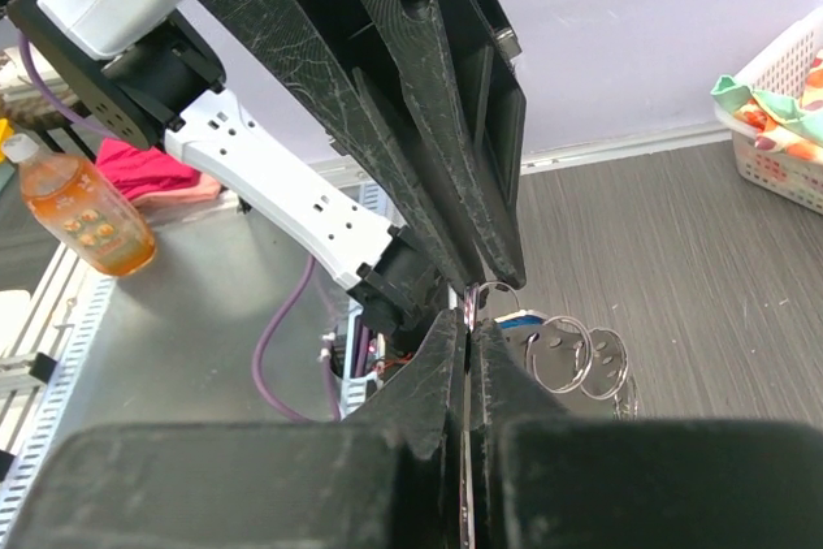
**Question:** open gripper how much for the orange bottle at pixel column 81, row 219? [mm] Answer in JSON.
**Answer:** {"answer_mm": 87}

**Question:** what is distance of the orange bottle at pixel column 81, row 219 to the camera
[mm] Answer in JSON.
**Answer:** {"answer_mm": 665}

